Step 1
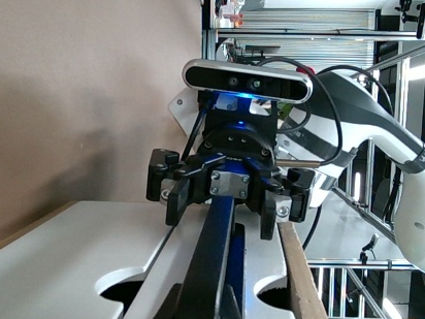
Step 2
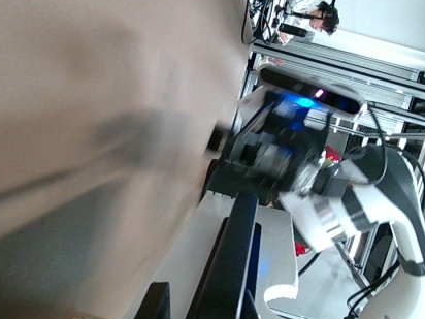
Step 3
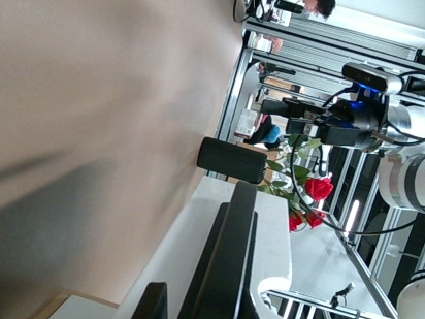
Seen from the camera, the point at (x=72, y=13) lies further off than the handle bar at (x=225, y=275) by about 14.8 cm.
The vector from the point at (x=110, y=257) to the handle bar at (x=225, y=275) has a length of 47.2 cm.
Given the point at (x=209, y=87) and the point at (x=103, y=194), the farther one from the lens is the point at (x=209, y=87).
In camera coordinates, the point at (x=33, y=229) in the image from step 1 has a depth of 30.5 cm.
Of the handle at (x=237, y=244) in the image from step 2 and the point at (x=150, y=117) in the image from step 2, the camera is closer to the handle at (x=237, y=244) in the image from step 2.
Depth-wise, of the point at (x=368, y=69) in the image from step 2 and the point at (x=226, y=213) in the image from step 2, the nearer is the point at (x=226, y=213) in the image from step 2.
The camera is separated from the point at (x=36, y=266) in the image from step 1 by 24.4 cm.
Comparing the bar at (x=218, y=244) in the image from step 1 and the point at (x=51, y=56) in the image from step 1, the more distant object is the point at (x=51, y=56) in the image from step 1.
